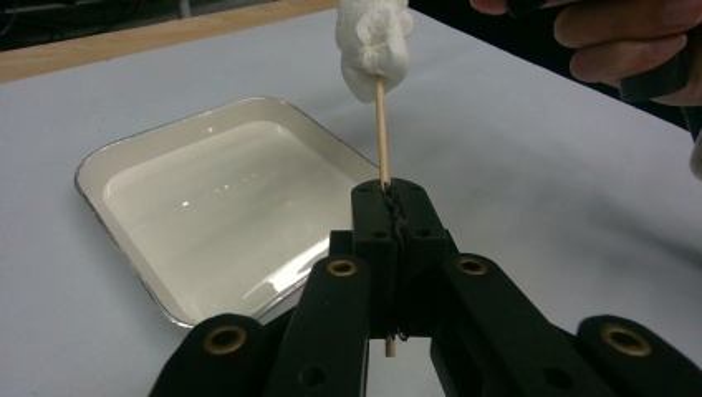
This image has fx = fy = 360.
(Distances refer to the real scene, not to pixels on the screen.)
d(point column 629, row 242, point column 199, row 66)	15 in
far object point column 133, row 282 vs the marshmallow	point column 133, row 282
